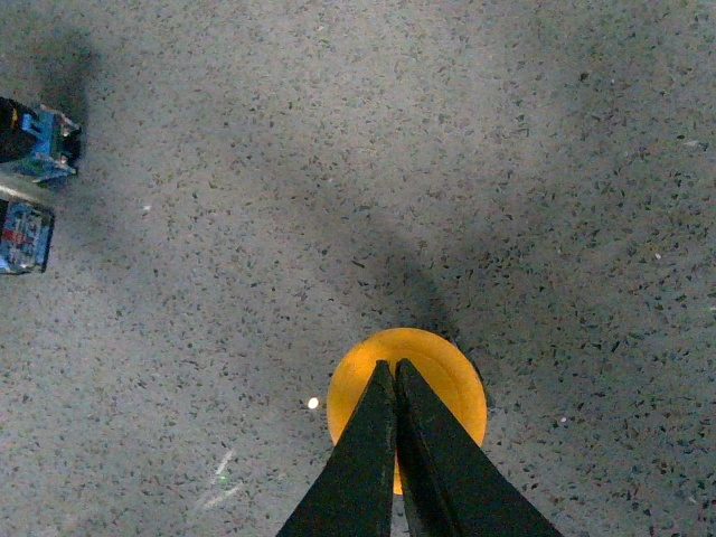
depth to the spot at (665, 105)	155 mm
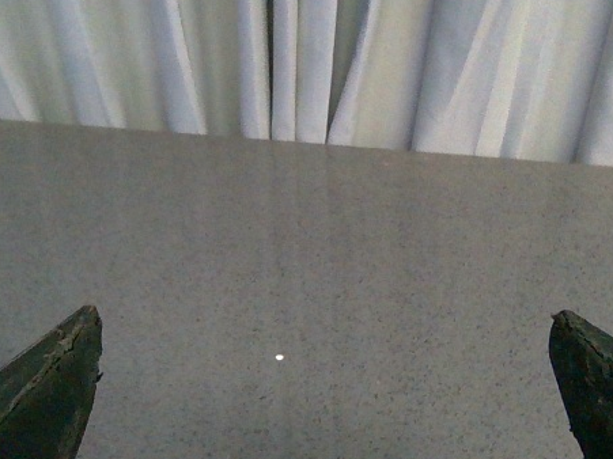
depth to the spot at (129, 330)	415 mm
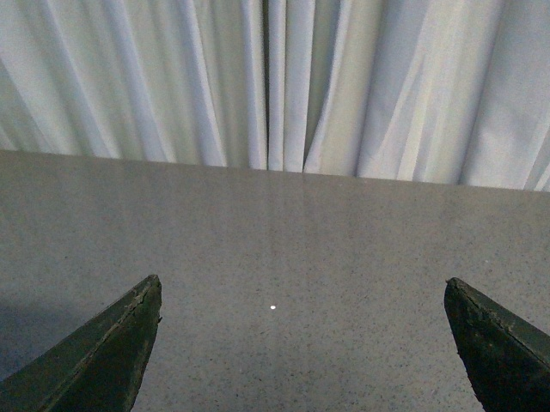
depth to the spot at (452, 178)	633 mm
